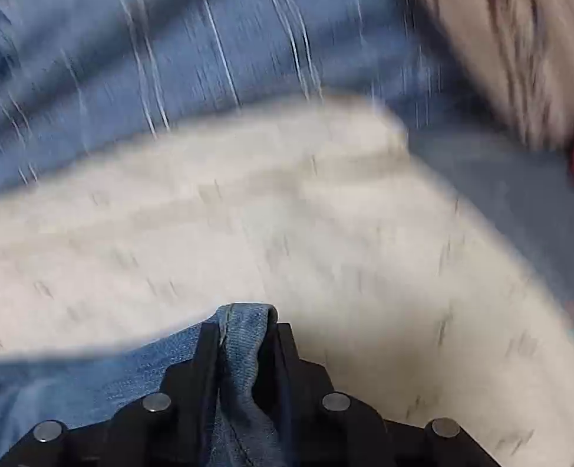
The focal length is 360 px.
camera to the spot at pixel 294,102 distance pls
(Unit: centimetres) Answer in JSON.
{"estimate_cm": 35.1}

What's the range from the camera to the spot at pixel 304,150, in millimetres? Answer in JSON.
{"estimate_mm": 288}

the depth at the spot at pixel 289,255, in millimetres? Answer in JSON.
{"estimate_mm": 222}

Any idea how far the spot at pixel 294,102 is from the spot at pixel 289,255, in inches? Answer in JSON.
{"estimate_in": 7.7}

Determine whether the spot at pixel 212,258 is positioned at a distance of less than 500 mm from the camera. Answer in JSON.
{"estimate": true}

